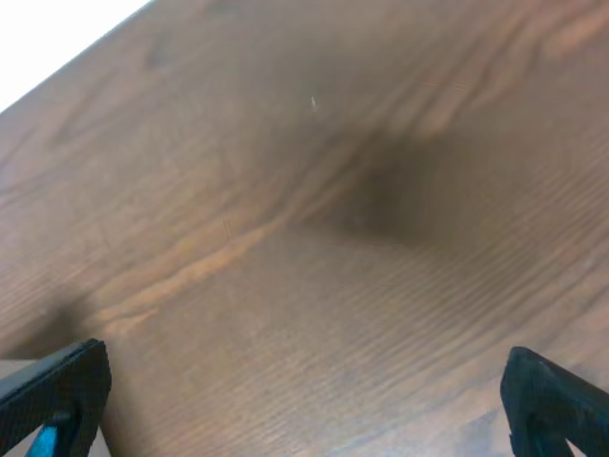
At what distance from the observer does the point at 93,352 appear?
93mm

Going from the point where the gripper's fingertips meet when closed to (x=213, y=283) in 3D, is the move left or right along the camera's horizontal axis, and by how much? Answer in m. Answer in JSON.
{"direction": "left", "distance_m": 0.073}

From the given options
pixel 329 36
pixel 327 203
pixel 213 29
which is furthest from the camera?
pixel 213 29

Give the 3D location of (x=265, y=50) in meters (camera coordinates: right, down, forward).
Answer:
(-0.037, -0.173, 0.397)

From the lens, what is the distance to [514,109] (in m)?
0.305

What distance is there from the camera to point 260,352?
1.011ft

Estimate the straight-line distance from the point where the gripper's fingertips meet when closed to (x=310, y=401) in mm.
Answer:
210

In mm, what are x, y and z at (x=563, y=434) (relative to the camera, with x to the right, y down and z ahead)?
(47, 37, 74)

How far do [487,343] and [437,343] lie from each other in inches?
1.23

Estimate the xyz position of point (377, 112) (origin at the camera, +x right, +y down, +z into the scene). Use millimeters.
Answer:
(60, -96, 339)

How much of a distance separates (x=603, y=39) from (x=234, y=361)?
1.188ft

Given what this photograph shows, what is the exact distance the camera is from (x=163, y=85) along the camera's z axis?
1.396 feet

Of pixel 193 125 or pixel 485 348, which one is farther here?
pixel 193 125

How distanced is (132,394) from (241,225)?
16.2 centimetres

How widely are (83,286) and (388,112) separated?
1.033ft

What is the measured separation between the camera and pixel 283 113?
368 millimetres

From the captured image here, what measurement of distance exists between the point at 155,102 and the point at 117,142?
0.189 ft

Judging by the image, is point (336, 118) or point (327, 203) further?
point (336, 118)

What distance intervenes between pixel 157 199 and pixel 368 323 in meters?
0.224

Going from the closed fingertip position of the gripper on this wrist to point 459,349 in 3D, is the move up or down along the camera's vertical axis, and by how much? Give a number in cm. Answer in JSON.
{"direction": "down", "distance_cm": 4.4}

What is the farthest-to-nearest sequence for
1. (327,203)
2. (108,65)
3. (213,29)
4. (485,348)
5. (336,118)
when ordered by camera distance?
(108,65) > (213,29) > (336,118) > (327,203) > (485,348)

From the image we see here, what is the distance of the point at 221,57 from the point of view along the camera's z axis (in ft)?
1.351

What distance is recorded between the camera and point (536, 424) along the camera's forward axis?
8.2 cm

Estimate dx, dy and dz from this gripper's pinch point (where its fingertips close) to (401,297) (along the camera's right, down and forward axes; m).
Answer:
(0.069, 0.014, 0.194)

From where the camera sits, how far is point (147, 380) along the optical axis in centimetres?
33.0

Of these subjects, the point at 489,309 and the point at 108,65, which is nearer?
the point at 489,309

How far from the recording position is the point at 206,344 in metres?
0.323
